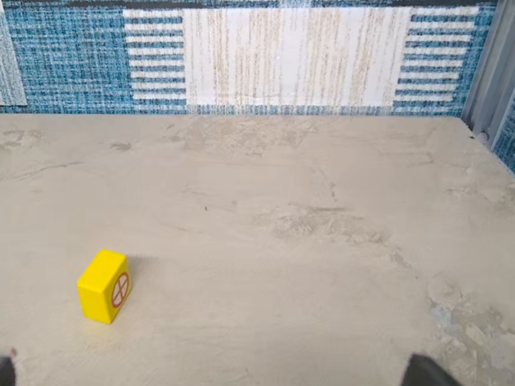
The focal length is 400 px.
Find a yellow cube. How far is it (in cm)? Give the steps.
Pixel: (105, 282)
Endpoints: (84, 272), (126, 299)
Size in pixels = √((126 - 84)² + (299 - 272)²) = 50 px
Real size ≈ 3.2 cm
Distance from the camera = focal length · real size / size in pixels = 400 · 3.2 / 50 = 25.6 cm
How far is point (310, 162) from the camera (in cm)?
38.8
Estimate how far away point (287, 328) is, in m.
0.244
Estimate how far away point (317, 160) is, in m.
0.388
